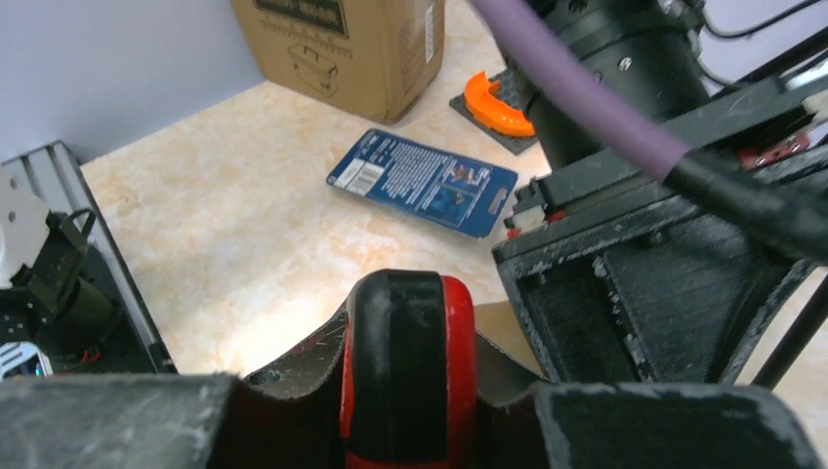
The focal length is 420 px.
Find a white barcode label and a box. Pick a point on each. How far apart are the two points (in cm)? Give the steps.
White barcode label: at (369, 175), depth ≈ 48.6 cm
Box: at (351, 51), depth ≈ 49.2 cm
Offset across the image ≈ 14.8 cm
Depth offset = 49.2 − 48.6 = 0.6 cm
Straight-line distance = √(offset across the image² + depth offset²) = √(14.8² + 0.6²) = 14.8 cm
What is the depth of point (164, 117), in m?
0.63
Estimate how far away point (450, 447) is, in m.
0.07
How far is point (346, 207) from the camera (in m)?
0.49
